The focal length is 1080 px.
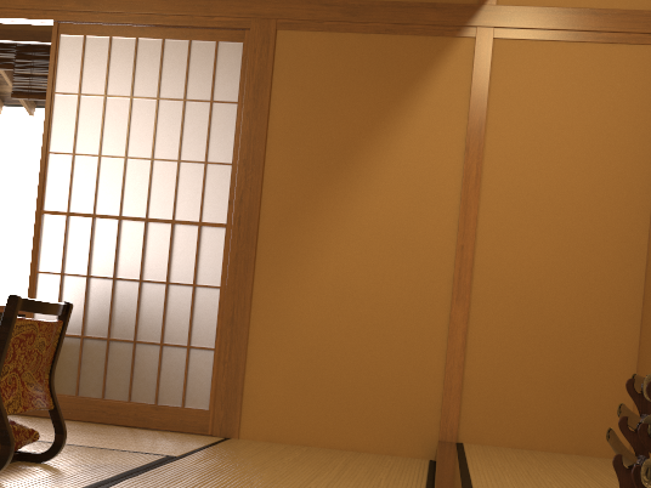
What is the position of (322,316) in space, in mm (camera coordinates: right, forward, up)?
(-15, 5005, -337)

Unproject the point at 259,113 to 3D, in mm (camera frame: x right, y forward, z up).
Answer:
(-315, 5126, 612)

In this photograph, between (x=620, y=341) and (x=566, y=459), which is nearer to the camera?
(x=566, y=459)

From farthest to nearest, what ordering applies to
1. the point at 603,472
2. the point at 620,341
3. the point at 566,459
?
the point at 620,341, the point at 566,459, the point at 603,472

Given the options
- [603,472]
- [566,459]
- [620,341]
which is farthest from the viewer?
[620,341]

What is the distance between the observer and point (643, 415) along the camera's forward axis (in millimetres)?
2915

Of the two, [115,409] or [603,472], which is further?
[115,409]

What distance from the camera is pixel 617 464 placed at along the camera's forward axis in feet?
9.82

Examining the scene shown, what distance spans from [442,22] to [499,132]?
0.57m

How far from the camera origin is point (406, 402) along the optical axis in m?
4.93

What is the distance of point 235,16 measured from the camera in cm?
518

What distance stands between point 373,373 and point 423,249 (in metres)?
0.61

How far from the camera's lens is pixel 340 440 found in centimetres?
494

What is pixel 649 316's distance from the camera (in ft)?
15.4

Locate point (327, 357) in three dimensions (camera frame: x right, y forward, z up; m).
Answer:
(0.01, 4.98, -0.53)

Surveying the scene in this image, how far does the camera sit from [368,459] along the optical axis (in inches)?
183

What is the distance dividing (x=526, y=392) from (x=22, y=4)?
3051mm

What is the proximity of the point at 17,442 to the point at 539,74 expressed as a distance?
2.90m

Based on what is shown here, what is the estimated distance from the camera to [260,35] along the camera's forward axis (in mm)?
5161

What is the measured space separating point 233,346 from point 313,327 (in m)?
0.39

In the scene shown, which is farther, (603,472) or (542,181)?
(542,181)

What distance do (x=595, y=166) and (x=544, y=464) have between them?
144 centimetres

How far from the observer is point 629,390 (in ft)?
9.87
